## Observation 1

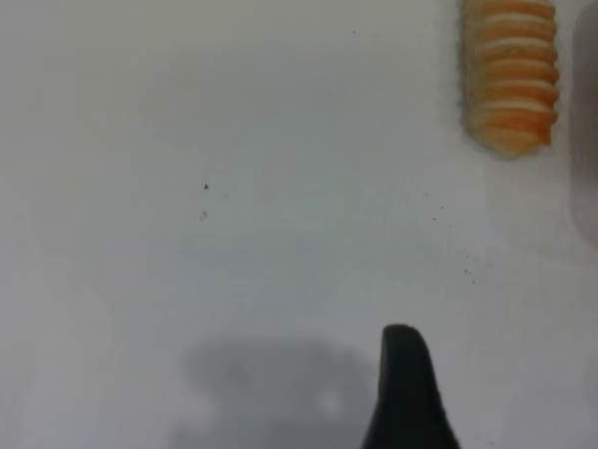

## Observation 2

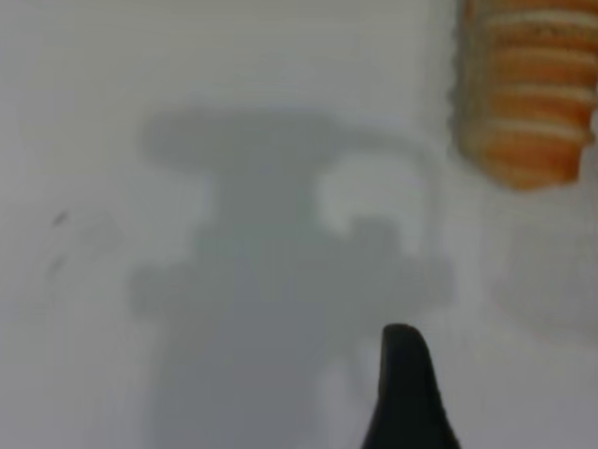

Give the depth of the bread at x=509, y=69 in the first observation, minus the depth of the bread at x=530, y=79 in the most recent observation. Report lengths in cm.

15.2

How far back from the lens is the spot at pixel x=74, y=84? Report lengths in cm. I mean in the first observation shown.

46.0

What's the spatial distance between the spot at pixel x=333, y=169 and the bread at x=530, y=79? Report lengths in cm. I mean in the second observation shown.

9.7

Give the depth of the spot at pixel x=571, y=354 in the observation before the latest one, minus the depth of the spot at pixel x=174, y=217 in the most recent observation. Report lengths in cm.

11.8

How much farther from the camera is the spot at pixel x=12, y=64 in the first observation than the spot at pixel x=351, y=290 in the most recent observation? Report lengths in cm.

16.0

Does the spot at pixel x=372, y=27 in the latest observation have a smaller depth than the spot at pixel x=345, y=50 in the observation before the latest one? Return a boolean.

true

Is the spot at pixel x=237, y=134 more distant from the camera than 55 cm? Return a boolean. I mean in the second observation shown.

false

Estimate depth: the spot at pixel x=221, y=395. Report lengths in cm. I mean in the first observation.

40.9

